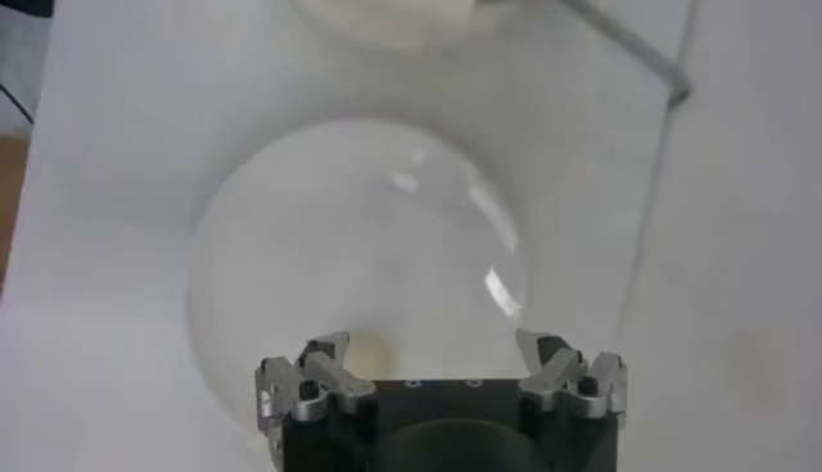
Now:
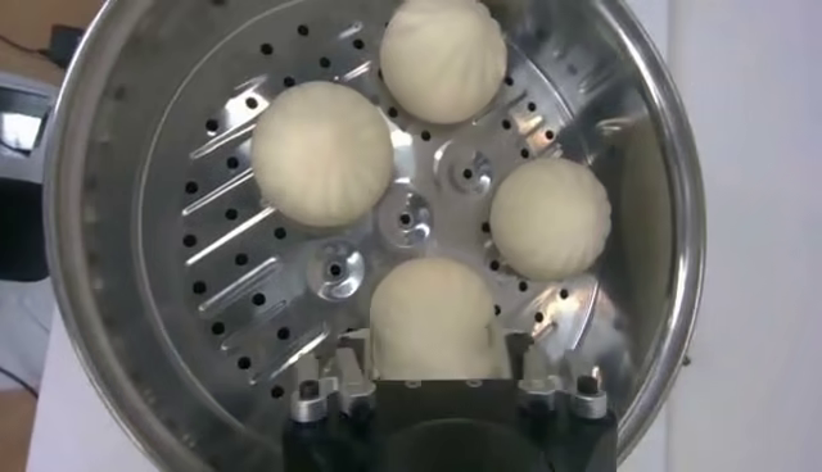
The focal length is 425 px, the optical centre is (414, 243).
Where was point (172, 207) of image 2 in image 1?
out of view
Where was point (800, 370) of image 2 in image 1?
[787, 157]
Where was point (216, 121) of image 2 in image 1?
out of view
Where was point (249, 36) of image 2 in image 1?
out of view
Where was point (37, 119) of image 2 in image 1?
out of view
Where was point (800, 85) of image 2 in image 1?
out of view
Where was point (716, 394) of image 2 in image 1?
[705, 156]
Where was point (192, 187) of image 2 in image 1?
out of view
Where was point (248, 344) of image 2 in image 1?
out of view
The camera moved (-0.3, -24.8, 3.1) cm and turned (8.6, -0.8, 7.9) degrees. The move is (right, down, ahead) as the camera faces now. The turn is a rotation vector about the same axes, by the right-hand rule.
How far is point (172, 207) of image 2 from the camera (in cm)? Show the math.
Match in image 1: out of view, so can't triangulate
Depth by eye ≈ 21.8 cm
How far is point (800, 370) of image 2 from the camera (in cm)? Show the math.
Match in image 1: (787, 157)
Lens distortion: small
Corrected for the turn = (787, 157) rotated by (-8.6, 0.8, -7.9) degrees = (776, 171)
Parallax in y = 171 - 370 = -199 px
Pixels from centre = 171 - 243 = -72 px
Depth = (focal length * move down - pixels from centre * move ahead) / parallax = (425 * (-24.8) - (-72) * 3.1) / (-199) = (-10540 - (-223.2)) / (-199) = -10316.8 / (-199) = 51.8 cm
